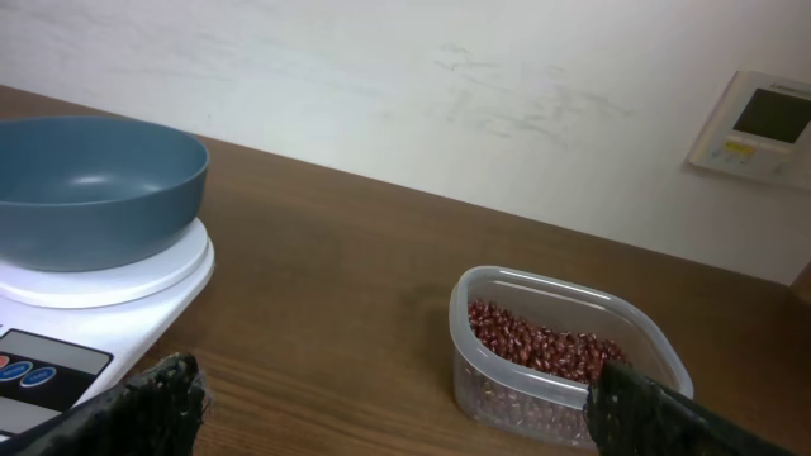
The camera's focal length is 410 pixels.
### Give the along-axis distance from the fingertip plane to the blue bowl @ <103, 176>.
About 281 millimetres along the axis.

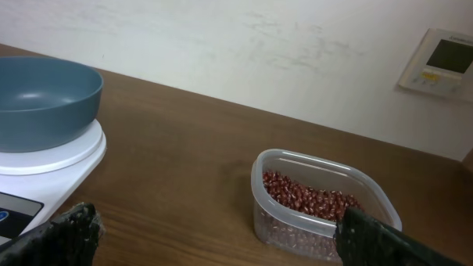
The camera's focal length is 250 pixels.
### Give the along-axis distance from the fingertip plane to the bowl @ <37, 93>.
About 281 millimetres along the axis.

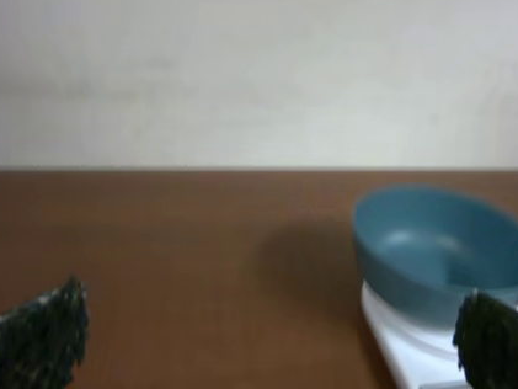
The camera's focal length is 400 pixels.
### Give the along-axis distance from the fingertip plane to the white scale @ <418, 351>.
About 162 millimetres along the axis.

